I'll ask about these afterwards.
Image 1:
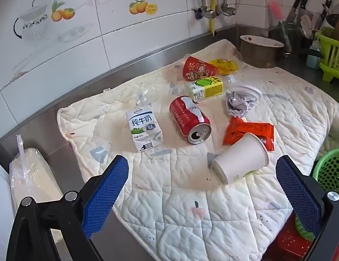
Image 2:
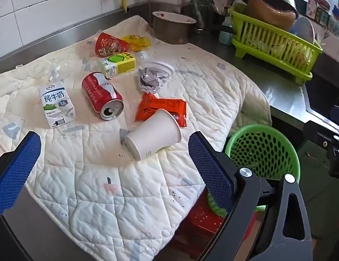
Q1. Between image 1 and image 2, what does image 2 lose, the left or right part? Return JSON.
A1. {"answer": "left"}

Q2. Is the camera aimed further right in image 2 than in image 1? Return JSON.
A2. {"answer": "yes"}

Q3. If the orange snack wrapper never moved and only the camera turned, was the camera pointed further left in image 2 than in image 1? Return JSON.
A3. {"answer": "no"}

